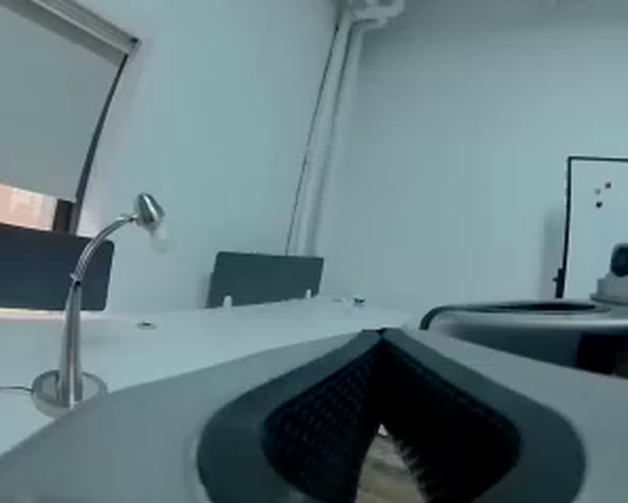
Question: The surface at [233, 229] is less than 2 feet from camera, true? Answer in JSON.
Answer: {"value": false}

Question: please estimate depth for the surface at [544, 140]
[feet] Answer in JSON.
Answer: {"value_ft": 4.9}

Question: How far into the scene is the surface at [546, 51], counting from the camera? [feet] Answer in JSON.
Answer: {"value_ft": 4.7}

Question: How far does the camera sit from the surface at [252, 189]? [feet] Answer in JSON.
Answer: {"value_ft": 5.4}

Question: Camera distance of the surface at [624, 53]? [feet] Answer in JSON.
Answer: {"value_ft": 3.8}

